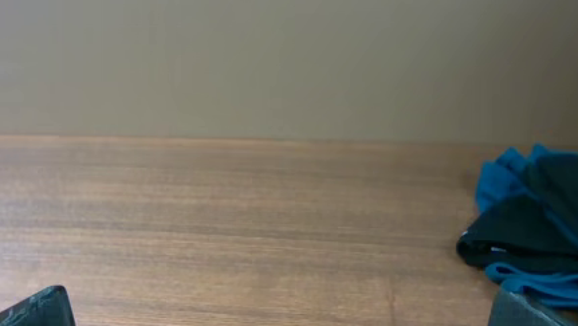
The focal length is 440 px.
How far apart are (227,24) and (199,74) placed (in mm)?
80

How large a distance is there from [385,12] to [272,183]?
0.841ft

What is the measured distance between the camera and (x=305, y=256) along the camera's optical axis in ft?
1.312

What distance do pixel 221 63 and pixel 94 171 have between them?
21.4 centimetres

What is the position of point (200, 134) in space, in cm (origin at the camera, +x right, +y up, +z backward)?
(-12.9, 4.2, -63.7)

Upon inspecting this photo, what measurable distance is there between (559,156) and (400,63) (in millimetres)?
218

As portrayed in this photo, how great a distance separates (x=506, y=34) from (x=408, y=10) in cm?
13.1

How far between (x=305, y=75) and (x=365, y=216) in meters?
0.224

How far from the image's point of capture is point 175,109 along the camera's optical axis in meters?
0.620

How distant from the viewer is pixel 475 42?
0.553 meters

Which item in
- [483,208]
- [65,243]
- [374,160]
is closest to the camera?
[65,243]

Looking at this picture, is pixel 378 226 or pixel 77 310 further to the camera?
pixel 378 226

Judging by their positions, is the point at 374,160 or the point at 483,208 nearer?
the point at 483,208

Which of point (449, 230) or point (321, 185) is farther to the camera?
point (321, 185)

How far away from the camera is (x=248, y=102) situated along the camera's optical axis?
609mm

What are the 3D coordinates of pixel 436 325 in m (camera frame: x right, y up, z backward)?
(0.111, -0.122, -0.328)

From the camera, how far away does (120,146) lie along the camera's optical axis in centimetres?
60.9

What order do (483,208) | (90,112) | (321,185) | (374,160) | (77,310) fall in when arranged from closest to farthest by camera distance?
(77,310) < (483,208) < (321,185) < (374,160) < (90,112)

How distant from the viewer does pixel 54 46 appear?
0.586 metres

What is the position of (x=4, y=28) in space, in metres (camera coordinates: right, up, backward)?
(-0.384, 0.181, -0.579)

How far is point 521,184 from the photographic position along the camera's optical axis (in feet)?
1.545

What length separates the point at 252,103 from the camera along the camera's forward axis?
61.0 cm

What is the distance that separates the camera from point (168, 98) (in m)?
0.613
